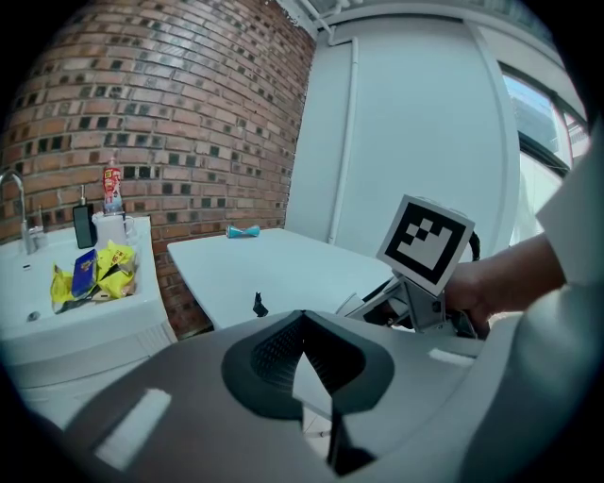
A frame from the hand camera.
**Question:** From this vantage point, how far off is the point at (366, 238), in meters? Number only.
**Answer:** 0.774

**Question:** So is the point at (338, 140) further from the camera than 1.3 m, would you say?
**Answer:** no

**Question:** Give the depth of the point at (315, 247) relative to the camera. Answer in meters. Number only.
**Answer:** 0.616

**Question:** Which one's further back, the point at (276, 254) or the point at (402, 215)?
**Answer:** point at (276, 254)

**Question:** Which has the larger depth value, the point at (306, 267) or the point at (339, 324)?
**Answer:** point at (306, 267)

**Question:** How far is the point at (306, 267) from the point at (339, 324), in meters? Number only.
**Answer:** 0.341

